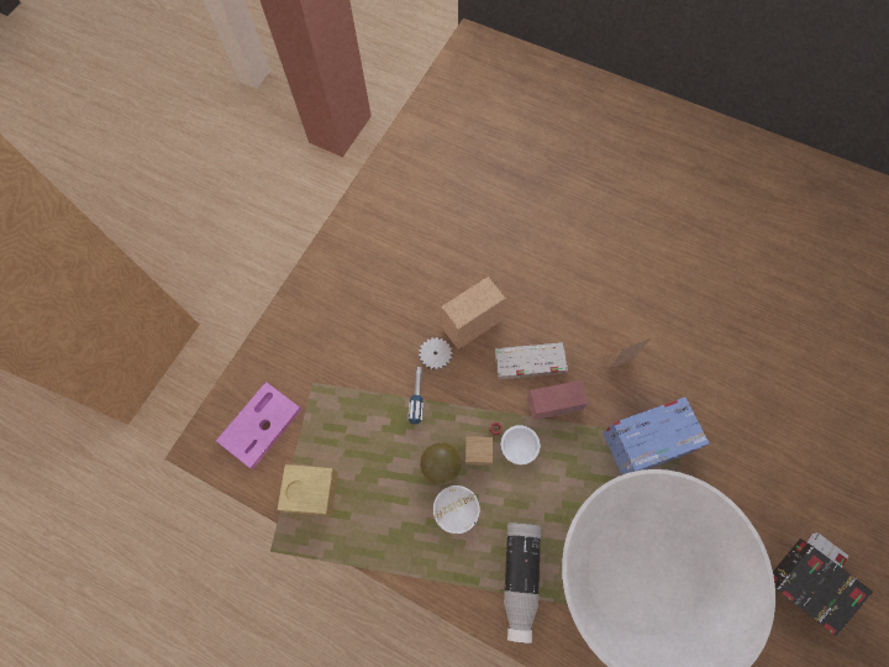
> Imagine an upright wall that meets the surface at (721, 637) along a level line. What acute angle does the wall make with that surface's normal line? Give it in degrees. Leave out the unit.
64
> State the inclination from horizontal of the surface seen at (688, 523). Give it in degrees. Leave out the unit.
59
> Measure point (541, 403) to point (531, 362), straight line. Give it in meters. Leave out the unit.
0.074
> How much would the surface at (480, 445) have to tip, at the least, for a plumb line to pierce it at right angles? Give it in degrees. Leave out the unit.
0
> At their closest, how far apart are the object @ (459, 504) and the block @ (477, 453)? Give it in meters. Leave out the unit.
0.033
